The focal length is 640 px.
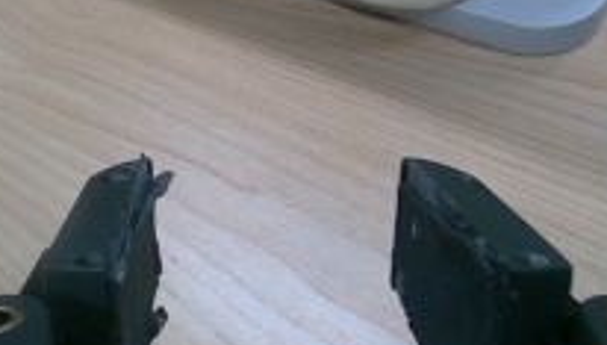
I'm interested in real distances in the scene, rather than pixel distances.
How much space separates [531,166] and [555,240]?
2.6cm

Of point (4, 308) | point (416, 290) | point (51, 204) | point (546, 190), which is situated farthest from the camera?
point (51, 204)

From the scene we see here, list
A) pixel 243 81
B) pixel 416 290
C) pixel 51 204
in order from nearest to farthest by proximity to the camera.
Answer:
pixel 416 290 < pixel 51 204 < pixel 243 81

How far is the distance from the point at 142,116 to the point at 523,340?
0.19 meters

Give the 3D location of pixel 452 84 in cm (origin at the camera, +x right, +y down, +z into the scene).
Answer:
(5.0, -3.0, 22.6)

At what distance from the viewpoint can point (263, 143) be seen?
0.729 feet

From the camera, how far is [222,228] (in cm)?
20.4

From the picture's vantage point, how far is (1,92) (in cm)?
25.9

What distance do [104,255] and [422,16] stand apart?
7.48 inches

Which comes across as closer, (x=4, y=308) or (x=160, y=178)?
(x=4, y=308)

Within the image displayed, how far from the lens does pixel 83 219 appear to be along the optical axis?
81 millimetres

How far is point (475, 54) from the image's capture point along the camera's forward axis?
232 millimetres

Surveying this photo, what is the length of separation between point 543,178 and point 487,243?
13.1 centimetres

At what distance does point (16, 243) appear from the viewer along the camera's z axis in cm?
21.2

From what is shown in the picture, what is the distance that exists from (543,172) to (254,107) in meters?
0.10

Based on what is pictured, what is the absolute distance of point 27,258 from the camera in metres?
0.21

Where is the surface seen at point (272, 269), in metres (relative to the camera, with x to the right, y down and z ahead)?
(-0.010, 0.029, 0.194)

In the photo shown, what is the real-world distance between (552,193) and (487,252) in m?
0.13

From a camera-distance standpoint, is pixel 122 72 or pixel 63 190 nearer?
pixel 63 190

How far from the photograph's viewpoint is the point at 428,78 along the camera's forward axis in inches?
9.01

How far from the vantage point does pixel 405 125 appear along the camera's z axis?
0.22 meters

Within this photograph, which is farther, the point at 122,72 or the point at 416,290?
the point at 122,72

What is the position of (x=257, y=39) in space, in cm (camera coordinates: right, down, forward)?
(-1.9, -5.2, 25.3)
